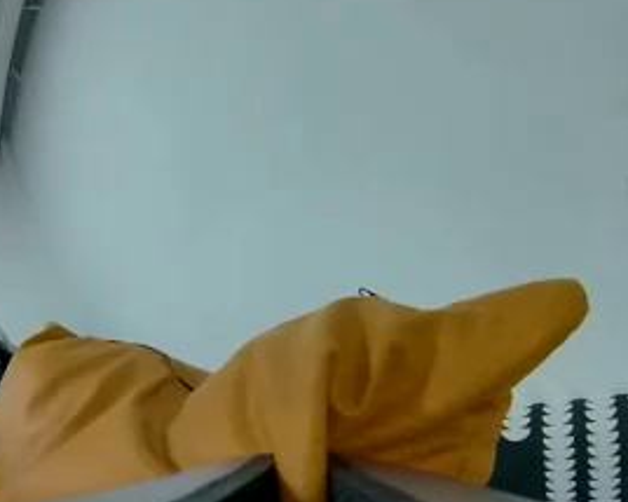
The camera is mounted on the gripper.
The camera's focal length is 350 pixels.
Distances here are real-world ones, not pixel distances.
Q1. Please compute the straight-line distance between pixel <249, 170> and pixel <446, 36>.
A1. 45.2 cm

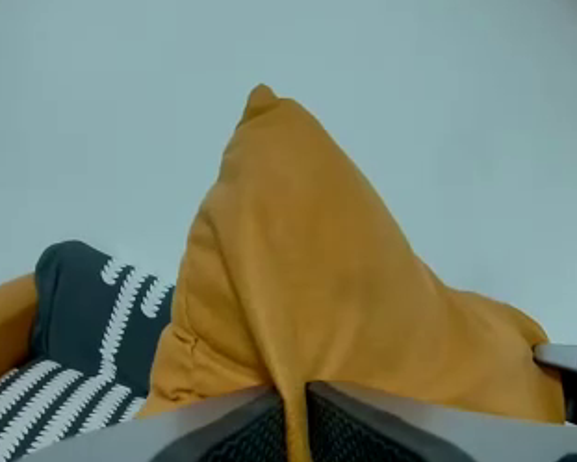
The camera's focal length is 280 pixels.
Q2. Please compute the straight-line distance between pixel <210, 102> and pixel <99, 412>.
A2. 78.9 cm

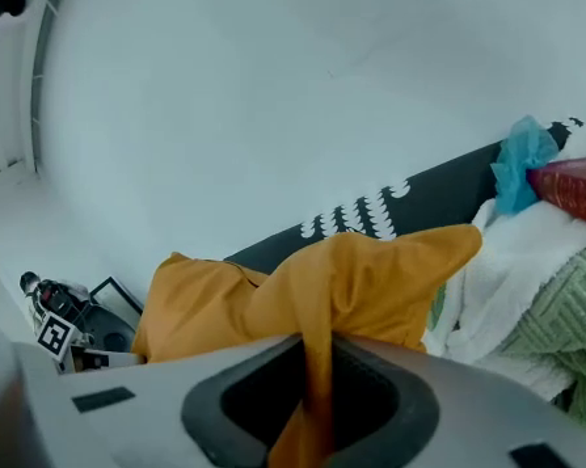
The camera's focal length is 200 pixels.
Q3. Please compute the straight-line distance between pixel <186, 147> and pixel <501, 231>.
A3. 84.6 cm

